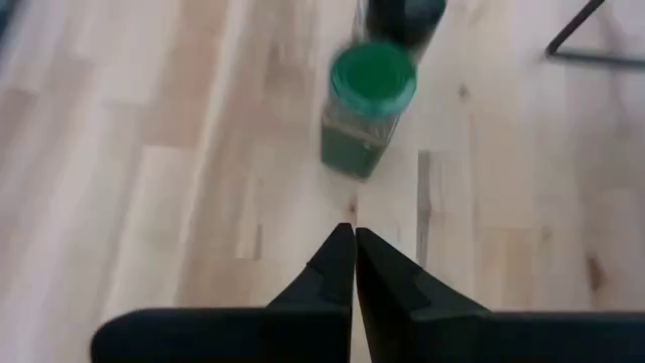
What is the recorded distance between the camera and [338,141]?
7.97 inches

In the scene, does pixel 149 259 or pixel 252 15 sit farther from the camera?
pixel 252 15

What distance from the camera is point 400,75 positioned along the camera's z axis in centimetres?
16.3

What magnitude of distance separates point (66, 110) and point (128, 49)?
73mm

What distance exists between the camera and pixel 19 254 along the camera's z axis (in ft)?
0.784

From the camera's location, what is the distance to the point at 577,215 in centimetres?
25.7

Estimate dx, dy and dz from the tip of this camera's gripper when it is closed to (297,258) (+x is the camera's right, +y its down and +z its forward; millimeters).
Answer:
(-30, 37, 134)

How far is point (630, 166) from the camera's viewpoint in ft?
0.881

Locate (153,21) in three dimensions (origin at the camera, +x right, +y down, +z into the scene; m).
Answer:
(-0.155, -0.148, 0.295)

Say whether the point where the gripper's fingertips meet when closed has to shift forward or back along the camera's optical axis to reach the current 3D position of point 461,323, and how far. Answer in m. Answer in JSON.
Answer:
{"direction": "back", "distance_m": 0.068}

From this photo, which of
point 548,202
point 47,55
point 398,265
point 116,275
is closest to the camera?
point 398,265

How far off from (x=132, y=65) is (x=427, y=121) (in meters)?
0.260

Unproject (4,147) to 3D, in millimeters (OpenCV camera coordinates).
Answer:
(-256, -29, 260)

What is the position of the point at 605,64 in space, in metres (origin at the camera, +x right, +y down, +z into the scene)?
(0.255, -0.109, 0.294)

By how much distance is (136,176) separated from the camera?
25.6 cm

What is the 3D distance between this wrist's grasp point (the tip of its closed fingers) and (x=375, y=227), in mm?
145

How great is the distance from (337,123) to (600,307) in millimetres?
239

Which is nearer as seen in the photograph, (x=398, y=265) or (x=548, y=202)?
(x=398, y=265)

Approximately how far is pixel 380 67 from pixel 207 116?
6.49 inches

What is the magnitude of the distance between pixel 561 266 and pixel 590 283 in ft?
0.075

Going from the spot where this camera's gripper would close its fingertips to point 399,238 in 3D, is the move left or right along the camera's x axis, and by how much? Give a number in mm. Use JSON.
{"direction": "right", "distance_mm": 47}

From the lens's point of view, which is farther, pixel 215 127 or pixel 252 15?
pixel 252 15

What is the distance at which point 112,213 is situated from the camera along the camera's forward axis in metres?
0.248

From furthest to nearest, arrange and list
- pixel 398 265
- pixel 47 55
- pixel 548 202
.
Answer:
pixel 47 55, pixel 548 202, pixel 398 265

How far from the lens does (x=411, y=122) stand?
0.900 feet

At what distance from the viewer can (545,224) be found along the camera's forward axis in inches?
10.01

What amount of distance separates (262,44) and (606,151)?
30.8 cm
